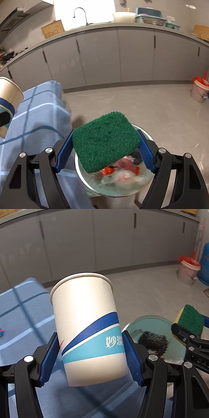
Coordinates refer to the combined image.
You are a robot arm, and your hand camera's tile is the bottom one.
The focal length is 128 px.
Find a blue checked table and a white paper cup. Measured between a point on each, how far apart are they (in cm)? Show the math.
Blue checked table: at (12, 311), depth ≈ 29.6 cm
White paper cup: at (87, 323), depth ≈ 8.9 cm
Difference in the image plane ≈ 20.3 cm
Depth difference = 29.6 - 8.9 = 20.7 cm
Distance = sqrt(difference in the image plane^2 + depth difference^2) = sqrt(20.3^2 + 20.7^2) = 29.0 cm
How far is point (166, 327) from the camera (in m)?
0.351
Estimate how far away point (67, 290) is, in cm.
10.1
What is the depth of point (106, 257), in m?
1.163
